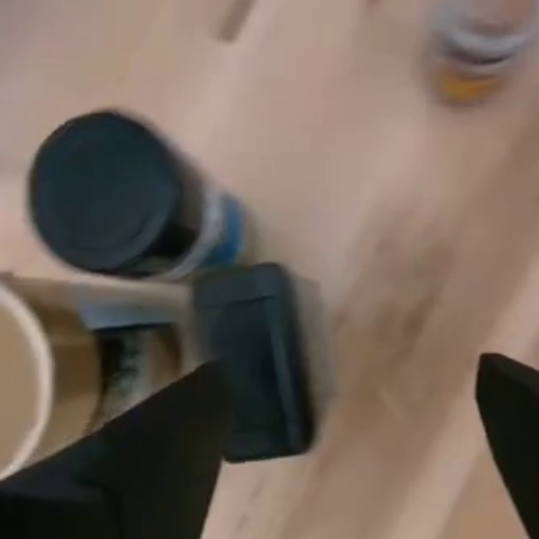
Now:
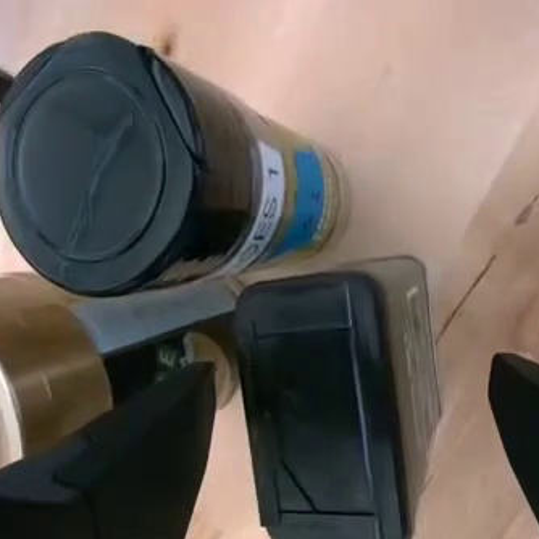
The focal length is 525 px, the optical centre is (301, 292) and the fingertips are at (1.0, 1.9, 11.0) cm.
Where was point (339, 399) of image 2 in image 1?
[260, 347]
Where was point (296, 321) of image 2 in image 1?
[234, 295]
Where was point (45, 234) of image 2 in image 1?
[65, 232]
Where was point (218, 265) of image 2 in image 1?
[171, 267]
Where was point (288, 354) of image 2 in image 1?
[226, 320]
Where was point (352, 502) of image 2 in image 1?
[273, 418]
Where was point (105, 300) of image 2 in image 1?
[97, 286]
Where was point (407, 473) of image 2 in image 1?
[310, 397]
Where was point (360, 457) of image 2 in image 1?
[275, 384]
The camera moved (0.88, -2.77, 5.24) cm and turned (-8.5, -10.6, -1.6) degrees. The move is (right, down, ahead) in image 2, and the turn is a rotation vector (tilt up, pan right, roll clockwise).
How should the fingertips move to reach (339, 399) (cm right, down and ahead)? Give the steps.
In image 1: (260, 347)
Lens distortion: small
Corrected for the turn = (260, 347) rotated by (8.5, 10.6, 1.6) degrees = (357, 269)
Disparity in y = 269 - 399 = -130 px
Pixels from centre = 269 - 292 = -23 px
Depth = (focal length · move down - pixels from centre · move ahead) / disparity = (525 · (-2.77) - (-23) · 5.24) / (-130) = (-1454.25 - (-120.52)) / (-130) = -1333.73 / (-130) = 10.3 cm
Right of the camera = (x - centre x) · depth / focal length = (339 - 301) · 10.3 / 525 = 0.7 cm
Down from the camera = (y - centre y) · depth / focal length = (399 - 292) · 10.3 / 525 = 2.1 cm
Offset = (right, down, depth) - fingertips = (0.7, 2.1, 10.3) - (1.0, 1.9, 11.0) = (-0.3, 0.2, -0.7) cm
Would the fingertips close on that exact spot? yes
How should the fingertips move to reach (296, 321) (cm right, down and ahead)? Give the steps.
In image 1: (234, 295)
Lens distortion: small
Corrected for the turn = (234, 295) rotated by (8.5, 10.6, 1.6) degrees = (333, 216)
Disparity in y = 216 - 321 = -105 px
Pixels from centre = 216 - 292 = -76 px
Depth = (focal length · move down - pixels from centre · move ahead) / disparity = (525 · (-2.77) - (-76) · 5.24) / (-105) = (-1454.25 - (-398.24)) / (-105) = -1056.01 / (-105) = 10.1 cm
Right of the camera = (x - centre x) · depth / focal length = (296 - 301) · 10.1 / 525 = -0.1 cm
Down from the camera = (y - centre y) · depth / focal length = (321 - 292) · 10.1 / 525 = 0.6 cm
Offset = (right, down, depth) - fingertips = (-0.1, 0.6, 10.1) - (1.0, 1.9, 11.0) = (-1.1, -1.3, -0.9) cm
Would the fingertips close on that exact spot? maybe
